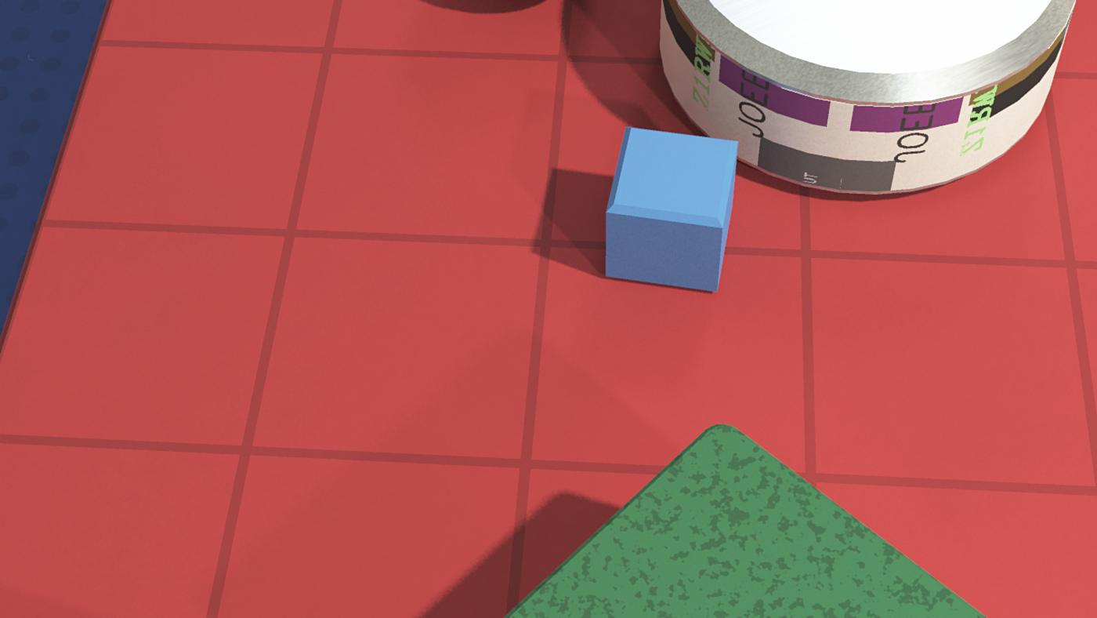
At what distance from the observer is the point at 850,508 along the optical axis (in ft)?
1.046

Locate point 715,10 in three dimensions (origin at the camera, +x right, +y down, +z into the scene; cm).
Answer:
(3.3, -5.9, 34.8)

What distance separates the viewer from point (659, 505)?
0.908 feet

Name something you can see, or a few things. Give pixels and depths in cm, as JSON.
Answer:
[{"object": "cube", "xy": [670, 209], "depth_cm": 33.3}]

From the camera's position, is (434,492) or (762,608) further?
(434,492)

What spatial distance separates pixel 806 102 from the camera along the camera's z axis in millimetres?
341

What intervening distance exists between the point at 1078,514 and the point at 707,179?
9.2cm

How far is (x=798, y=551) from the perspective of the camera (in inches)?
10.68

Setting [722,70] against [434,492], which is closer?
[434,492]

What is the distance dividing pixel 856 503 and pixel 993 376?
1.59 inches

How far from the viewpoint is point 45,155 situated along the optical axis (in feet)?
4.241

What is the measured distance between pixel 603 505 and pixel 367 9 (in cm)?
14.1

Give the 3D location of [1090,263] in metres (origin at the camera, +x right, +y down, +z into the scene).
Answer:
(0.109, -0.009, 0.351)

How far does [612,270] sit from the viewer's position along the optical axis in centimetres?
34.9

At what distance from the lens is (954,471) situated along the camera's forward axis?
12.72 inches

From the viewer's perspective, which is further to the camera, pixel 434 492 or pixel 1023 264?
pixel 1023 264

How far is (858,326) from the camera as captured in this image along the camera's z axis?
1.127 feet

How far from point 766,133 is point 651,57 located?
4.6 centimetres
